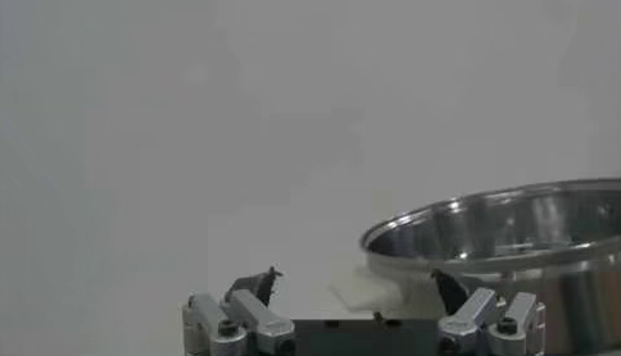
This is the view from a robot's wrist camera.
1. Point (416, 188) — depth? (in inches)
29.4 inches.
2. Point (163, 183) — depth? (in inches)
26.0 inches.
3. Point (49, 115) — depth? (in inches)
24.6 inches.
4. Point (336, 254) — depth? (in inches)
28.4 inches.
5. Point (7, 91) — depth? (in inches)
24.2 inches.
